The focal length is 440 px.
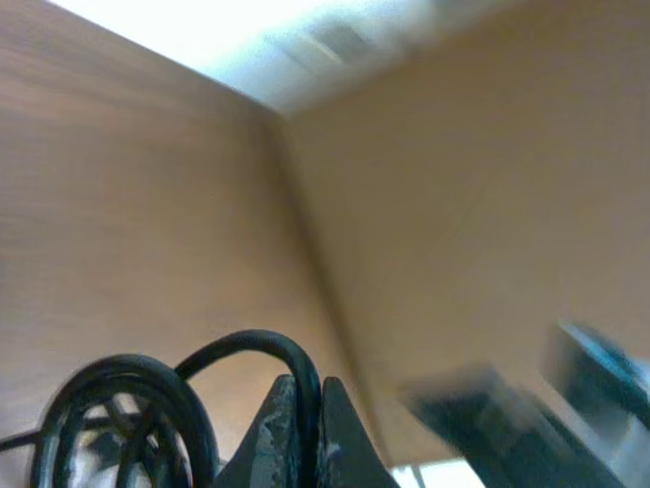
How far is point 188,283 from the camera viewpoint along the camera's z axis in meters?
0.510

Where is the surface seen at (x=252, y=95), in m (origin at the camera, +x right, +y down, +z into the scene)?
(-0.132, -0.269, 0.797)

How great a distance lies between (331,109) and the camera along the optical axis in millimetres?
980

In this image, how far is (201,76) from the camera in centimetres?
68.2

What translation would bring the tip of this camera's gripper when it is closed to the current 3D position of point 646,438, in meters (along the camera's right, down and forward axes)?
(0.177, 0.072, 0.144)

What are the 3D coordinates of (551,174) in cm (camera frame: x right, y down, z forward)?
(41.8, -12.8, 81.2)

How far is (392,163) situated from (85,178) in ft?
2.099

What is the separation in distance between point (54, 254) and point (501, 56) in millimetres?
834

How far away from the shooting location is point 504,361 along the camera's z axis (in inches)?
33.23

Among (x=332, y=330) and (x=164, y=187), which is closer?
(x=164, y=187)

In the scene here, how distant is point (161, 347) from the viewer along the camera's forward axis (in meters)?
0.444

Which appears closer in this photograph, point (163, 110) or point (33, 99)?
point (33, 99)

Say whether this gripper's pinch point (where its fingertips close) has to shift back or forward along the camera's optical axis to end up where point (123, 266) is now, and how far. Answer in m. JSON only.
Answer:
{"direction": "forward", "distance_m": 0.338}

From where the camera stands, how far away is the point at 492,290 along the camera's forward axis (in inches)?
33.58

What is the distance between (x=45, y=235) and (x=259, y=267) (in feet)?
1.074

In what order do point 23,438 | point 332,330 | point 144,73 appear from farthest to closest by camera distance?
point 332,330, point 144,73, point 23,438

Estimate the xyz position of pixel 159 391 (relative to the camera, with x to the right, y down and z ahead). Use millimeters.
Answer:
(-47, 42, 123)

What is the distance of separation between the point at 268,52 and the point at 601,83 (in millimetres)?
588

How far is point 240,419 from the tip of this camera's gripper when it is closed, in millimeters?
465

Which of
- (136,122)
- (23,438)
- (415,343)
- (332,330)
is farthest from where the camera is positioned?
(415,343)

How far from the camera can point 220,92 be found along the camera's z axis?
719mm

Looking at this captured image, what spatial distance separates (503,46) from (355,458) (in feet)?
3.125

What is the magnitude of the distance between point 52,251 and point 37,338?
0.247 feet

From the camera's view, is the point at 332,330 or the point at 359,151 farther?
the point at 359,151

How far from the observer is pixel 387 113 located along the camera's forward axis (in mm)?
937

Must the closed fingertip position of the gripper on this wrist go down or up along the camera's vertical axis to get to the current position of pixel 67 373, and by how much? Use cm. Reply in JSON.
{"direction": "down", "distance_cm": 7.0}

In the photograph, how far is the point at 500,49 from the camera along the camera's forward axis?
0.851m
